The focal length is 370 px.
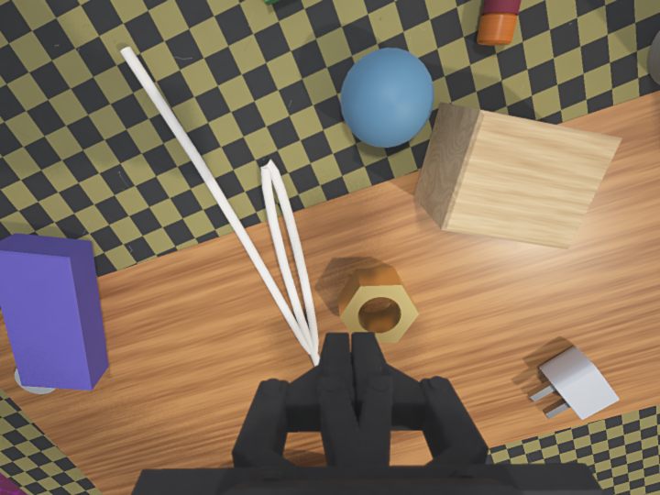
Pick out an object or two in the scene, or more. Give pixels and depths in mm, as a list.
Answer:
- block (511, 176): 147 mm
- ball (387, 97): 143 mm
- charger (574, 385): 234 mm
- nut (385, 319): 222 mm

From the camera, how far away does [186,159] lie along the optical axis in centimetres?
18.8

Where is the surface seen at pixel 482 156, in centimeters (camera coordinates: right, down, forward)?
(5.9, -3.5, 14.3)

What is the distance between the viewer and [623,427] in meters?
0.286

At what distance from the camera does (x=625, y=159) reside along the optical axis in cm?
19.8

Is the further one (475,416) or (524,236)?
(475,416)

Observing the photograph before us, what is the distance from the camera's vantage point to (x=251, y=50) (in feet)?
0.555

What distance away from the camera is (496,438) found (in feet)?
0.933

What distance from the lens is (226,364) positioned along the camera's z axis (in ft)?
0.798

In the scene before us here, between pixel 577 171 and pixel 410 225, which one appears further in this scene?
pixel 410 225

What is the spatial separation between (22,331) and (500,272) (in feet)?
0.883

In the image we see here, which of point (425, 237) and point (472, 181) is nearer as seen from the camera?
point (472, 181)

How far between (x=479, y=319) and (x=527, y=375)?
6.4 cm

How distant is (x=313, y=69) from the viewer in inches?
6.83

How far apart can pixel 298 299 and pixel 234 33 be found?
5.49 inches

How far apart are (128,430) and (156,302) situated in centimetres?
11.3

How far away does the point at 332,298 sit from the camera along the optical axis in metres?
0.226

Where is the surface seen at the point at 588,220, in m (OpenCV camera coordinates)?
(0.147, -0.015, 0.211)
